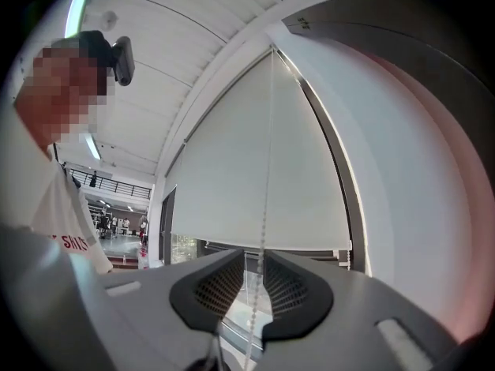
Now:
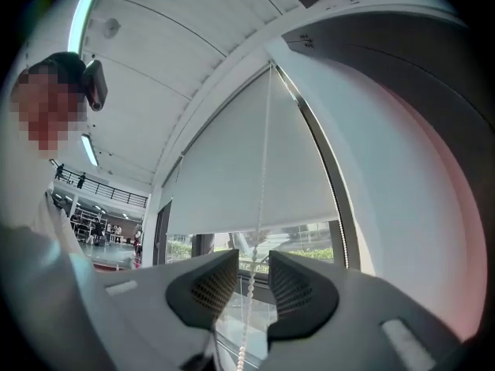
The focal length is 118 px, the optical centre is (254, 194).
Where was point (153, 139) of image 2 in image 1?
[155, 128]
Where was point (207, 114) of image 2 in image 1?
[209, 101]
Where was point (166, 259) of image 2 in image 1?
[172, 248]
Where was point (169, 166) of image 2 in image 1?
[172, 155]
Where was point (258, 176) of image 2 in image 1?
[262, 153]
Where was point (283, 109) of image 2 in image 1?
[286, 91]
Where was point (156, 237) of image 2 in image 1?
[162, 226]
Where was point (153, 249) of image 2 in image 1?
[159, 237]
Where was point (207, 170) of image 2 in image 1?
[211, 153]
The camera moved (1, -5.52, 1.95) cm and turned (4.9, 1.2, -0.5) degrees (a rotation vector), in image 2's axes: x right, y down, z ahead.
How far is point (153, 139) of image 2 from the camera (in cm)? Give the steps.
In image 1: (155, 128)
Lens distortion: too large to triangulate
Estimated depth ~ 152.4 cm
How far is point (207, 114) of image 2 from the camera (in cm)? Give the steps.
In image 1: (209, 101)
Lens distortion: too large to triangulate
Estimated depth ~ 104.8 cm
